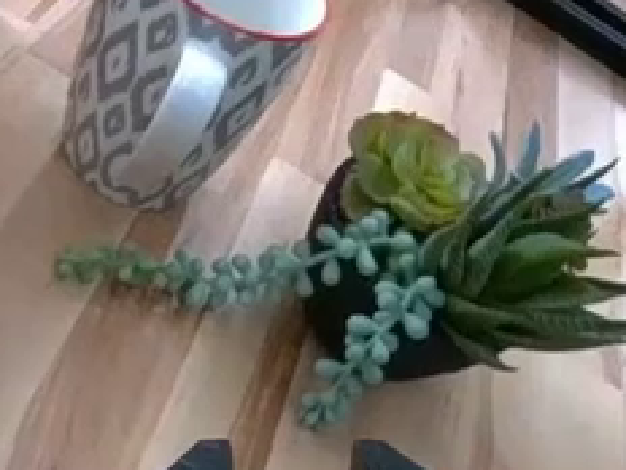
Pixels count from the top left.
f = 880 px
- please estimate depth for pixel column 228, row 371
No need to be exact. Tell me briefly.
- 34 centimeters.
- Can you measure pixel column 532, row 144 to pixel column 411, row 438? No need to be exact. Tell me briefly.
- ~13 centimeters
- Range to pixel column 411, row 438? No need to be exact. Tell me briefly.
- That's 37 centimeters.
- Distance between pixel column 209, row 271 and pixel column 93, row 136 please
No need to be exact. Tell me briefly.
- Straight line: 7 centimeters.
- Compare the depth of pixel column 532, row 144 and pixel column 128, row 322. Which is farther? Tell me briefly.
- I think pixel column 532, row 144.
